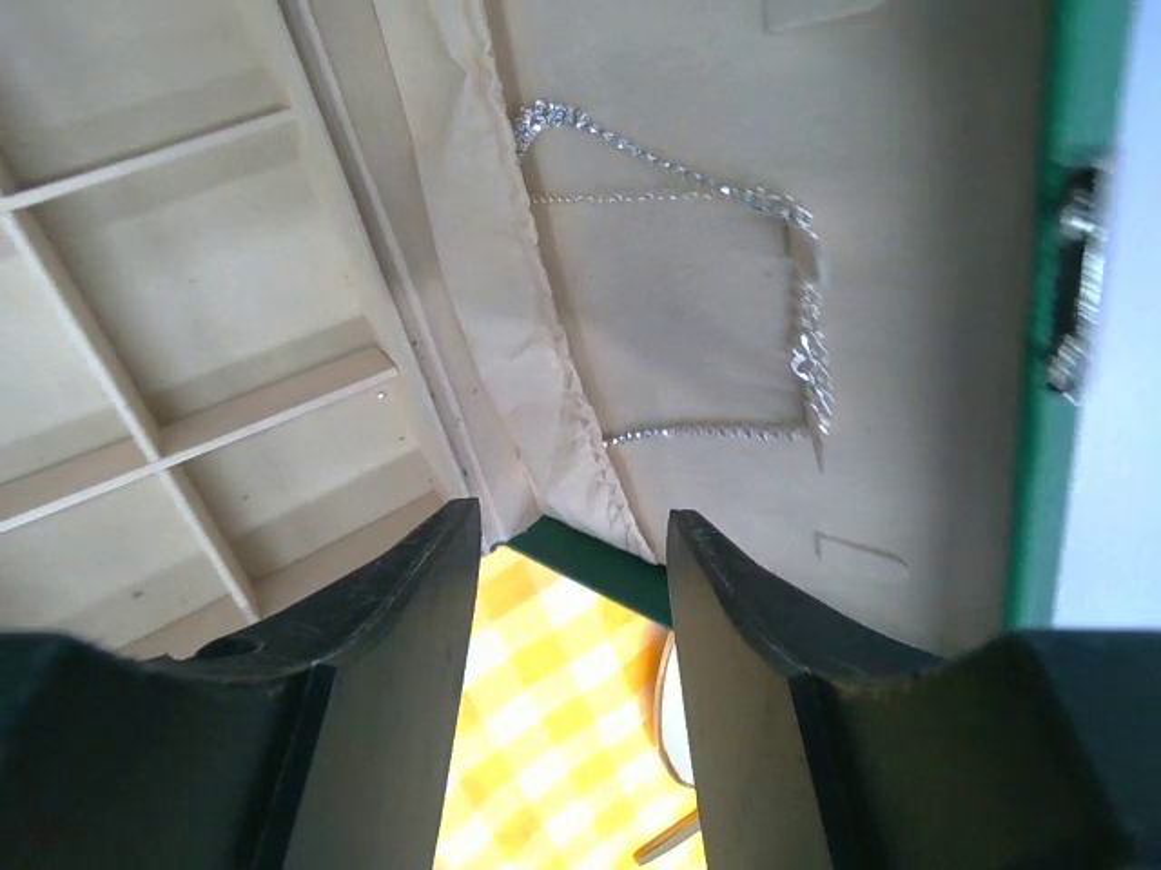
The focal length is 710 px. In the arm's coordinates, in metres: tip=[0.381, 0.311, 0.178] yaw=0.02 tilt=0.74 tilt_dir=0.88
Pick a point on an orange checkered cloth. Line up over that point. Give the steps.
Orange checkered cloth: pixel (557, 783)
Where the gripper would land: (416, 399)
Error right in the picture ≈ 0.083 m
Error up in the picture ≈ -0.257 m
Picture right, in the arm's axes = (cos(yaw), sin(yaw)) = (cos(0.02), sin(0.02)) = (1.000, 0.020)
Picture up, in the arm's axes = (-sin(yaw), cos(yaw)) = (-0.020, 1.000)
Move = error right × picture right + error up × picture up = 0.083 × (1.000, 0.020) + (-0.257) × (-0.020, 1.000) = (0.088, -0.255) m
Goal = tip + move = (0.381, 0.311) + (0.088, -0.255) = (0.469, 0.056) m
Distance to move = √(0.088² + (-0.255)²) = 0.270 m
Lined up before the move (within 0.02 m)? 0.270 ≥ 0.02, so no
